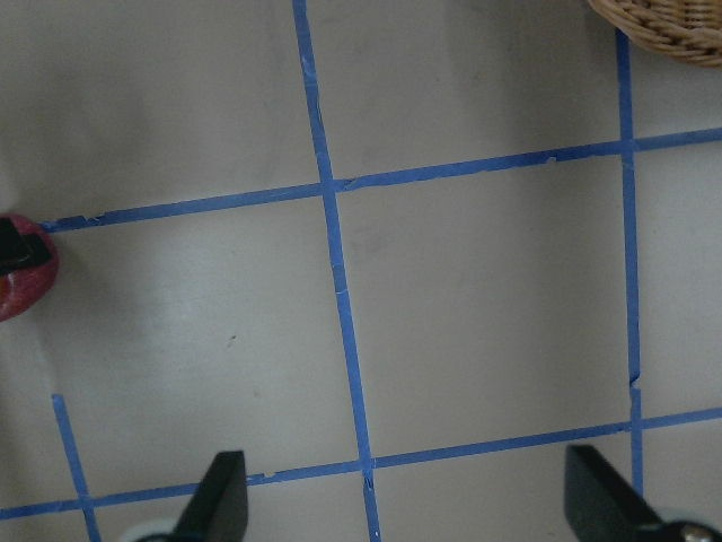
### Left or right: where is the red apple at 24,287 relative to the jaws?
Left.

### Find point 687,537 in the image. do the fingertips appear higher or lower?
Higher.

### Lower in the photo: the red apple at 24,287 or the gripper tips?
The gripper tips.

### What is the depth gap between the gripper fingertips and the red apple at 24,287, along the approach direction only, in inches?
Approximately 8 inches.

